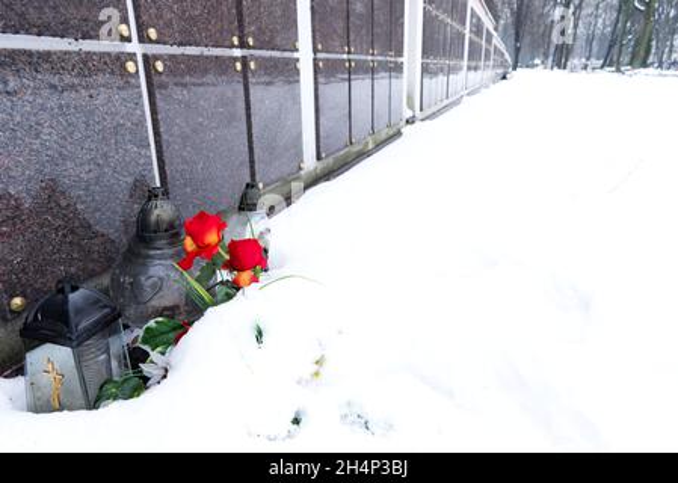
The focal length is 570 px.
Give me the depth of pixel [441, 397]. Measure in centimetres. About 97.8 cm.
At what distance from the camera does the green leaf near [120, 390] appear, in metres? About 0.938 m.
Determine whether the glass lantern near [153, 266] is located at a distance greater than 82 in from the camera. Nope.
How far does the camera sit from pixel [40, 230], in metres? About 1.093 m.
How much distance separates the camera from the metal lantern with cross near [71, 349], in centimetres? About 88.6 cm.
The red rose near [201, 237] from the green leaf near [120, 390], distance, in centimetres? About 28.4 cm.
